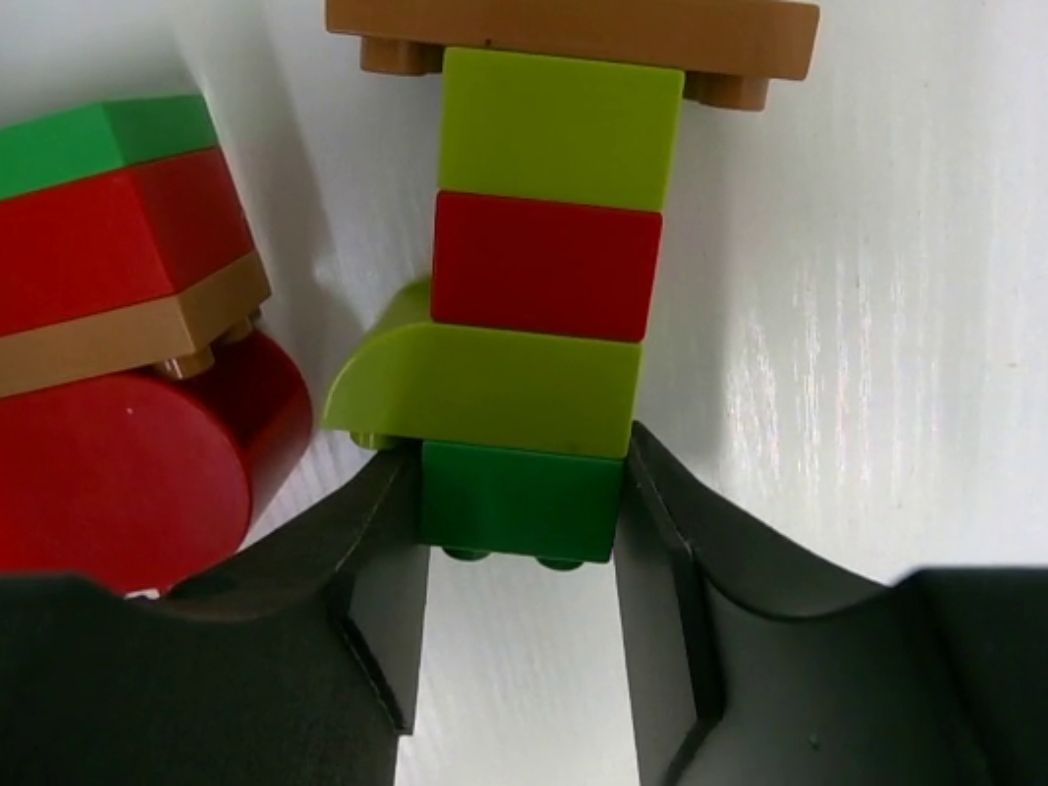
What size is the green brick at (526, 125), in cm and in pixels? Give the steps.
Actual size ≈ 3.0 cm
Edge pixels: (443, 117), (671, 141)
Size in pixels = √((671 - 443)² + (141 - 117)²) = 229 px
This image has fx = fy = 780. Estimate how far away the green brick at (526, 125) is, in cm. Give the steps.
Distance from the camera = focal length · actual size / size in pixels = 780 · 3.0 / 229 = 10.2 cm
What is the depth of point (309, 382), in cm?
15.0
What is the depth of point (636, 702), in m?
0.12
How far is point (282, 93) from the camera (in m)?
0.13
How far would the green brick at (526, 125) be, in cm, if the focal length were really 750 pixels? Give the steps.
Distance from the camera = focal length · actual size / size in pixels = 750 · 3.0 / 229 = 9.8 cm
